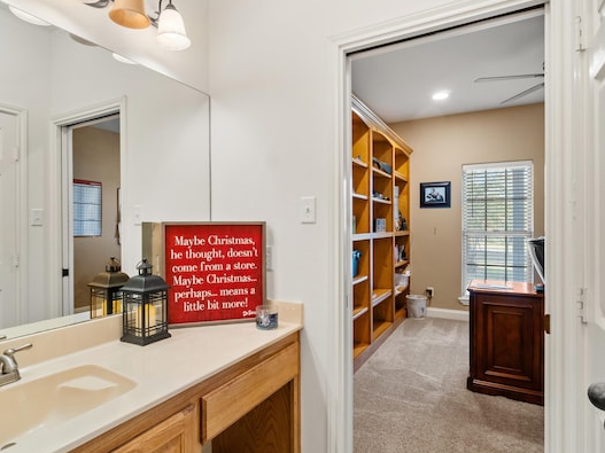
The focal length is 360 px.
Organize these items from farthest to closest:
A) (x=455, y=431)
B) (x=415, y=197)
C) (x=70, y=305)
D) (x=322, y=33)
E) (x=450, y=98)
(x=415, y=197) > (x=450, y=98) > (x=455, y=431) > (x=322, y=33) > (x=70, y=305)

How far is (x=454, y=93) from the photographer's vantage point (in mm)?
4024

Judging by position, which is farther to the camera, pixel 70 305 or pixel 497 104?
pixel 497 104

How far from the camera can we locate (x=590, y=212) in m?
1.11

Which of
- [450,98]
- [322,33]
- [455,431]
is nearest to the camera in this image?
[322,33]

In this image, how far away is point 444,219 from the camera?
16.1 feet

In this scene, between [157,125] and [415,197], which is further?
[415,197]

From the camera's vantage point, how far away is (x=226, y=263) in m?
1.75

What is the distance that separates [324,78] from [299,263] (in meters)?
0.86

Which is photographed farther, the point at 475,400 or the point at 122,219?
the point at 475,400

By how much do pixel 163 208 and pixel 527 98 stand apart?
4.23 m

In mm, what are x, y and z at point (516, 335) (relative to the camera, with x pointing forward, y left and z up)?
(2670, -1524, -781)

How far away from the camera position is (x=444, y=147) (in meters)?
4.88

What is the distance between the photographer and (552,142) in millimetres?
1290

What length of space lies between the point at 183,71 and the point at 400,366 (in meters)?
2.88

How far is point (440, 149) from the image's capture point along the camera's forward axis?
4.90 meters

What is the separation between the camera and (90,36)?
1403 millimetres

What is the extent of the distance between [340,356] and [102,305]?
41.4 inches

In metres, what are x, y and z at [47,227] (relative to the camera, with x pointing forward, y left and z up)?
(1.31, 0.95, 0.00)

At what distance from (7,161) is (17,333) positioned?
594mm

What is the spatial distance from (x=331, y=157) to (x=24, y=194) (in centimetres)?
119

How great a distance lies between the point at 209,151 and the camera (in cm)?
195

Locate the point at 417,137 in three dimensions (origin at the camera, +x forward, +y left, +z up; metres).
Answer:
(5.02, -1.56, 1.22)
